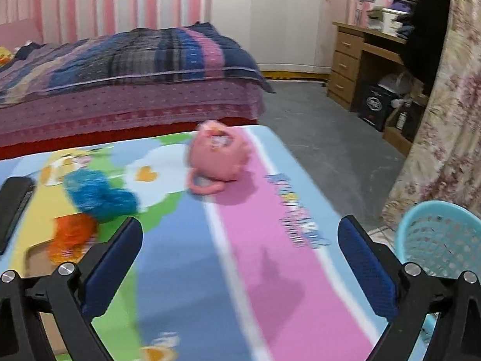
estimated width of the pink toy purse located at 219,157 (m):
0.080
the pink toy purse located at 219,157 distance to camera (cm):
31.4
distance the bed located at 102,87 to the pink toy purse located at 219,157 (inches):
34.2
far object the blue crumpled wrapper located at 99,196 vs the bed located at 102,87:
bed
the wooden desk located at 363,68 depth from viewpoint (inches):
67.0
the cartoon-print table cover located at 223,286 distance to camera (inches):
8.5
